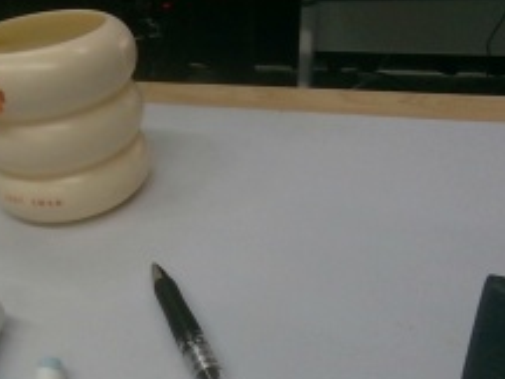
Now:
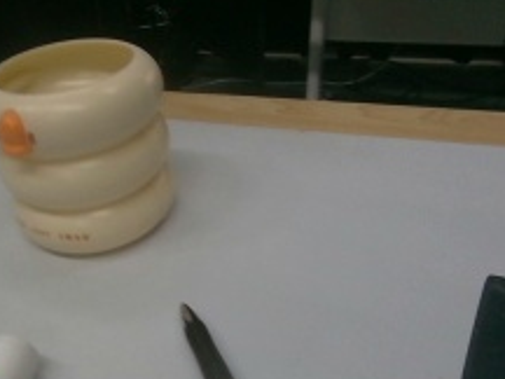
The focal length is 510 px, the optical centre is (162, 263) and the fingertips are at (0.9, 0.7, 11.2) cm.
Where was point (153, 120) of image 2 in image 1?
[126, 86]
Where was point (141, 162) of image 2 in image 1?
[114, 127]
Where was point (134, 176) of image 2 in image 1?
[107, 141]
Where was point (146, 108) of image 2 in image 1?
[118, 72]
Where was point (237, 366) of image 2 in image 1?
[206, 322]
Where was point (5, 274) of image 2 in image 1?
out of view
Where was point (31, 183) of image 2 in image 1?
[3, 146]
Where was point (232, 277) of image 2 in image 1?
[206, 242]
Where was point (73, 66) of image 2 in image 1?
[48, 37]
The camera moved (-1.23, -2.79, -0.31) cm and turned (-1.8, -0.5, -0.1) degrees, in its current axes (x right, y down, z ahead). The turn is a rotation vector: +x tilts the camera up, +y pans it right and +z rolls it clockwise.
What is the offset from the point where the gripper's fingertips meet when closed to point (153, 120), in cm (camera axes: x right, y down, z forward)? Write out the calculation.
Same point in image 1: (126, 86)
Lens distortion: small
With the camera's turn undone = (126, 86) rotated by (1.8, 0.5, 0.1) degrees = (130, 68)
Disparity in y = 68 - 120 = -52 px
Pixels from centre = 68 - 263 = -195 px
Depth = (focal length * move down - pixels from centre * move ahead) / disparity = (510 * (-2.79) - (-195) * (-0.31)) / (-52) = (-1422.9 - 60.45) / (-52) = -1483.35 / (-52) = 28.5 cm
Right of the camera = (x - centre x) * depth / focal length = (153 - 162) * 28.5 / 510 = -0.5 cm
Down from the camera = (y - centre y) * depth / focal length = (120 - 263) * 28.5 / 510 = -8.0 cm
Offset = (right, down, depth) - fingertips = (-0.5, -8.0, 28.5) - (0.9, 0.7, 11.2) = (-1.4, -8.7, 17.3) cm
Between the fingers? no
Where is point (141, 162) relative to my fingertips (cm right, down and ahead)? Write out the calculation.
Same point in image 1: (114, 127)
Lens distortion: small
With the camera's turn undone = (114, 127) rotated by (1.8, 0.5, 0.1) degrees = (118, 110)
Disparity in y = 110 - 162 = -52 px
Pixels from centre = 110 - 263 = -153 px
Depth = (focal length * move down - pixels from centre * move ahead) / disparity = (510 * (-2.79) - (-153) * (-0.31)) / (-52) = (-1422.9 - 47.43) / (-52) = -1470.33 / (-52) = 28.3 cm
Right of the camera = (x - centre x) * depth / focal length = (141 - 162) * 28.3 / 510 = -1.2 cm
Down from the camera = (y - centre y) * depth / focal length = (162 - 263) * 28.3 / 510 = -5.6 cm
Offset = (right, down, depth) - fingertips = (-1.2, -5.6, 28.3) - (0.9, 0.7, 11.2) = (-2.1, -6.3, 17.1) cm
Between the fingers? no
